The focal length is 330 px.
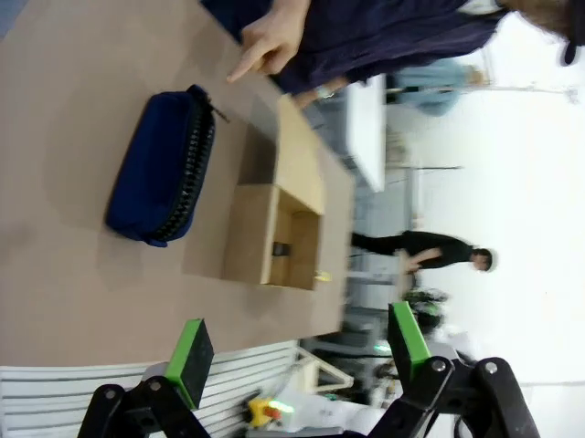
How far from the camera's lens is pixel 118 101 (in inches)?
14.67

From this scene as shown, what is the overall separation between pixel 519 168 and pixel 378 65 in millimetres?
3931

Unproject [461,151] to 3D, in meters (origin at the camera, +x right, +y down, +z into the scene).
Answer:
(2.288, -0.989, 4.073)

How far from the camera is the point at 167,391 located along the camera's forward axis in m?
0.101

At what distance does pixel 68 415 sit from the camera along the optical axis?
39.9 centimetres

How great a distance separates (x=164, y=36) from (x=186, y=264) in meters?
0.363

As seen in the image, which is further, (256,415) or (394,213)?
(394,213)

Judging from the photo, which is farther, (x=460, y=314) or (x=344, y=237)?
(x=460, y=314)

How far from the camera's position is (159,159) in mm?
382

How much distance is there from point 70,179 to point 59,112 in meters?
0.080

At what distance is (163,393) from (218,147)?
1.699ft

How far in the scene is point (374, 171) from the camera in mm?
1627

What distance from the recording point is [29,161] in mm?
271

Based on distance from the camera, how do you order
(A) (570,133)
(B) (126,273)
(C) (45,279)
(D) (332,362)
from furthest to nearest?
(A) (570,133)
(D) (332,362)
(B) (126,273)
(C) (45,279)

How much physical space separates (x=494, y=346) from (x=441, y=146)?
9.025 ft

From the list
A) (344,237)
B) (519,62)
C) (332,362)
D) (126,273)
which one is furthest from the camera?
(519,62)

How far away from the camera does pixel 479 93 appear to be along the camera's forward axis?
4.039 m

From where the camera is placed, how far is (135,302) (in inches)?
16.32

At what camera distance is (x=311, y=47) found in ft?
2.323

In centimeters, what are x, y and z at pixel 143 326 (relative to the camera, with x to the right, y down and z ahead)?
(-21.5, 14.6, 42.5)

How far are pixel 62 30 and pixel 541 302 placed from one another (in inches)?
177.02

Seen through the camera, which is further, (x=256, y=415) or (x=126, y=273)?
(x=256, y=415)

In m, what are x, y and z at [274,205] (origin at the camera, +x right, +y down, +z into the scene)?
(-0.034, -0.032, 0.581)
